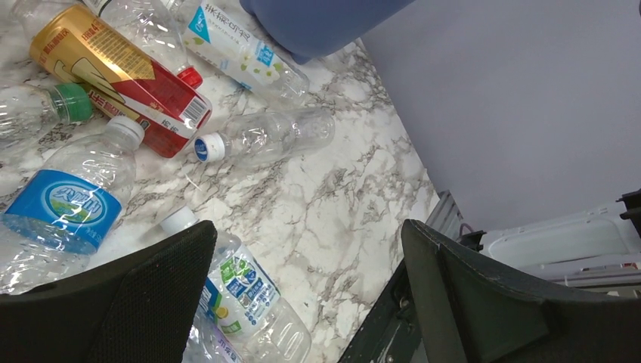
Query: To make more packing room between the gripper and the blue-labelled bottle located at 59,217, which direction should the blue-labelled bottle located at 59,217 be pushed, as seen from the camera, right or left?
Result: left
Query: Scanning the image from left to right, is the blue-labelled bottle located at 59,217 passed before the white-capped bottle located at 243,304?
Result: yes
